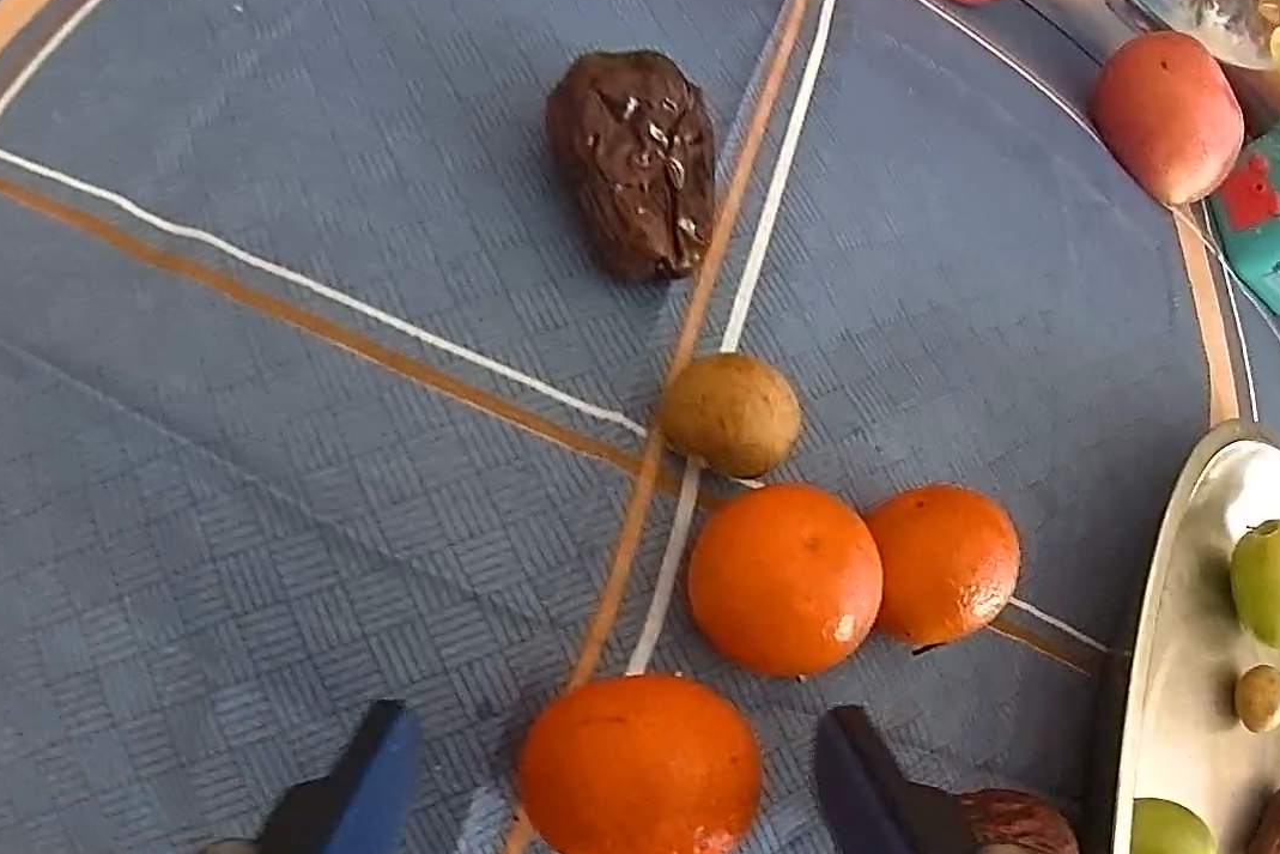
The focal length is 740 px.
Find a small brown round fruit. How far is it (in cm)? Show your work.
Location: (731, 415)
Opposite edges: (669, 382), (796, 445)
Size in pixels = √((796 - 669)² + (445 - 382)²) = 142 px
Physical size ≈ 2.7 cm
Distance = focal length × physical size / size in pixels = 740 × 2.7 / 142 = 14.1 cm
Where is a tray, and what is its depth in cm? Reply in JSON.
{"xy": [1183, 587], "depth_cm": 19.5}
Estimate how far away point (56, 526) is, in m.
0.112
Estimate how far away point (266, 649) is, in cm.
12.1
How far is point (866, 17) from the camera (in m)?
0.199
